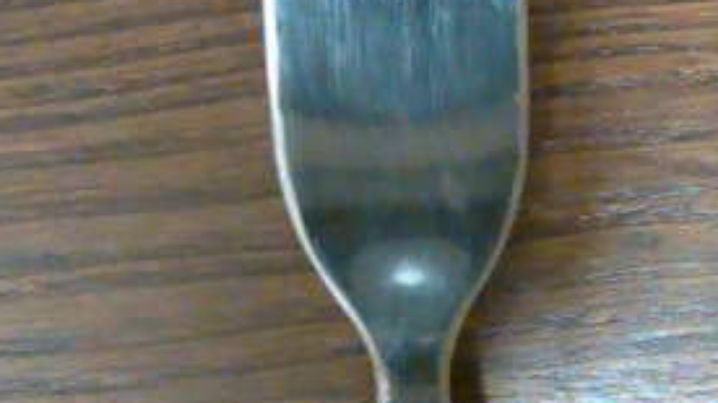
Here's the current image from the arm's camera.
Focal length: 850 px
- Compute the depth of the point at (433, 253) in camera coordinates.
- About 8.5 cm.
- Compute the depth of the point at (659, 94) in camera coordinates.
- About 8.7 cm.
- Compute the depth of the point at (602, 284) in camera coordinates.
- About 9.1 cm.
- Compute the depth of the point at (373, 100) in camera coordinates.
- About 8.3 cm.
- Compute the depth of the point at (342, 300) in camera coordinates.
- About 8.7 cm.
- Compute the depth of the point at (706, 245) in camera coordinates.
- About 9.0 cm.
